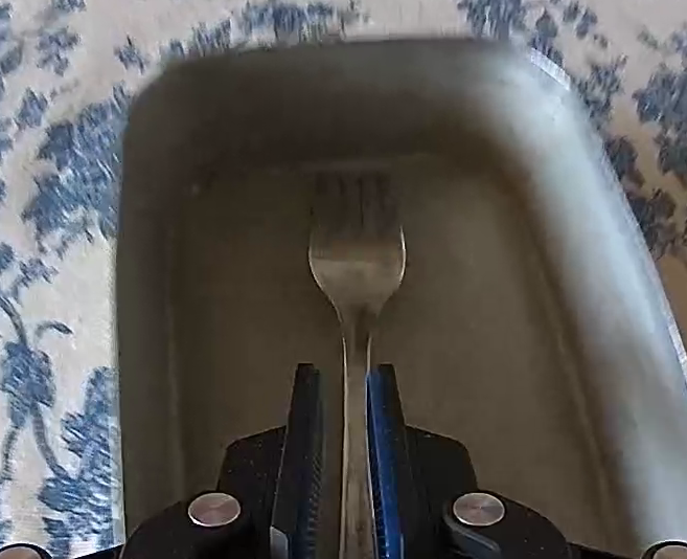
[INFO] the point at (366,114) z distance from camera (cm): 18.9
[INFO] lens-to-point at (686,40) distance (cm): 26.5
[INFO] the point at (596,310) range from camera (cm): 16.7
[INFO] sensor-to-point at (472,527) distance (cm): 7.9
[INFO] depth to the point at (435,271) (cm): 19.6
[INFO] the point at (563,283) camera distance (cm): 18.6
[INFO] range the point at (686,40) to the point at (596,310) (cm): 18.6
